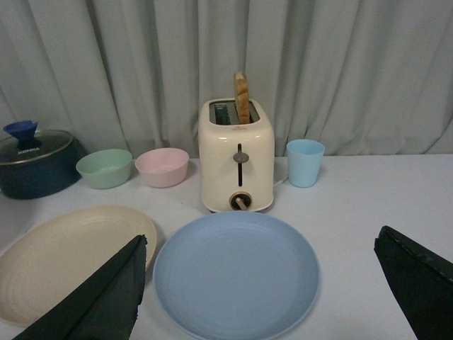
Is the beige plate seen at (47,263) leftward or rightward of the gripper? left
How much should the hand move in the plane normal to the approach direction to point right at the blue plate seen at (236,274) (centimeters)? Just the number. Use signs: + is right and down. [0.5, 25.6]
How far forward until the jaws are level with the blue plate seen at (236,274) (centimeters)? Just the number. 20.0
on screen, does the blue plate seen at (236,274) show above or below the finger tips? below
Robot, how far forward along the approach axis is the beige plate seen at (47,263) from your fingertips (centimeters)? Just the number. 22.3
